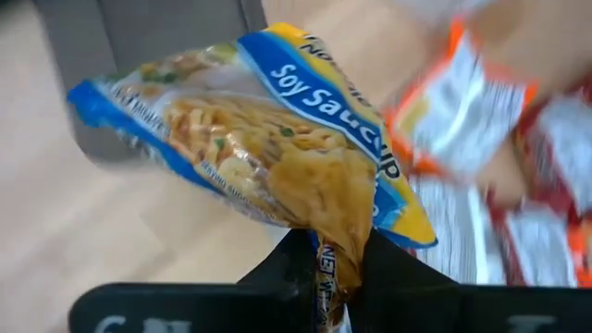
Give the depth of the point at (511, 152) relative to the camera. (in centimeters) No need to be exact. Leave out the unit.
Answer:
34
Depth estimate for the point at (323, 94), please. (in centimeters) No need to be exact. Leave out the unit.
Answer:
10
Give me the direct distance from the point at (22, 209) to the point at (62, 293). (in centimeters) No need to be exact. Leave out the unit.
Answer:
8
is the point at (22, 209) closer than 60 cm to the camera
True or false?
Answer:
true
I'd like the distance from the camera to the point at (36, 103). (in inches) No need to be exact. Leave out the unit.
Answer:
10
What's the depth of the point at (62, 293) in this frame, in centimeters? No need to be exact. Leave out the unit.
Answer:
26
